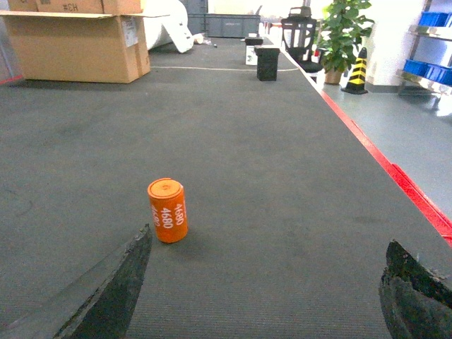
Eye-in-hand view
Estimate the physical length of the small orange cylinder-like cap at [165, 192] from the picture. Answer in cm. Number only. 9
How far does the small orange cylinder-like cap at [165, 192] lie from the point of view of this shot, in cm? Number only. 36
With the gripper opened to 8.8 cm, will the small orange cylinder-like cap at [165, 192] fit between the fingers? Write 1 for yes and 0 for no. 1
